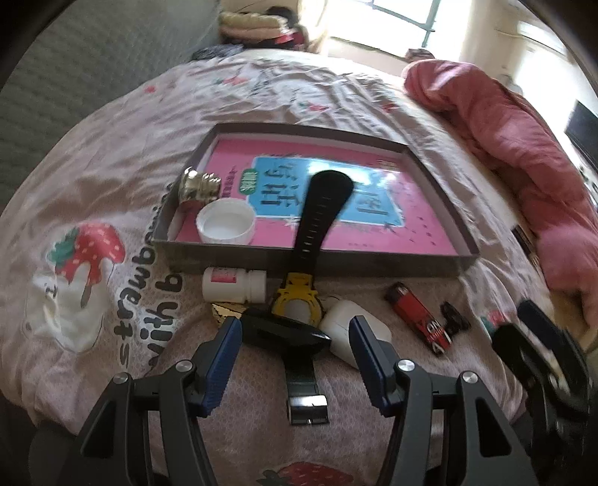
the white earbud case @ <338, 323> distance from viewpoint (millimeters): 158
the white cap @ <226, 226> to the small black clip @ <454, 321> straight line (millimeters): 225
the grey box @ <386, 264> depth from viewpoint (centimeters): 17.6
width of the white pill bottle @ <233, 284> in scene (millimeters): 25
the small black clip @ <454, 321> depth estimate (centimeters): 17.6
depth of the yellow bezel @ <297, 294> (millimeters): 170
